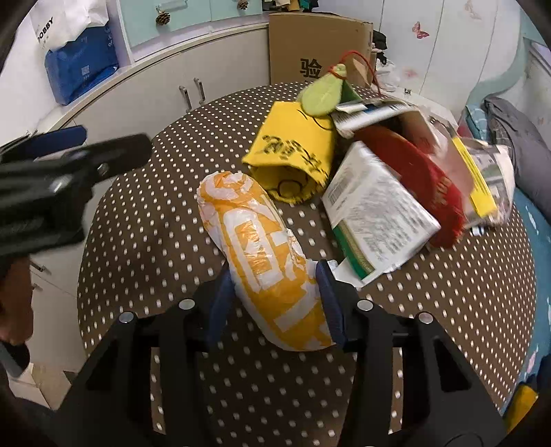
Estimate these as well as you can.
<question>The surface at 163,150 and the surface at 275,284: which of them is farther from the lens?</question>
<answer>surface at 163,150</answer>
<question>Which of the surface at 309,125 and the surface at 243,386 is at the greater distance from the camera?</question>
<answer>surface at 309,125</answer>
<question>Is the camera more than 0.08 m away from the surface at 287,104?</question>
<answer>Yes</answer>
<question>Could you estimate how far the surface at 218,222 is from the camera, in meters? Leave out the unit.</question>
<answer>0.113</answer>
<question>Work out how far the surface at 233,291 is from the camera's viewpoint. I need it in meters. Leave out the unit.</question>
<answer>0.105</answer>
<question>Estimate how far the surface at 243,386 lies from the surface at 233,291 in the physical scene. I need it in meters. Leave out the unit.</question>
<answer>0.065</answer>
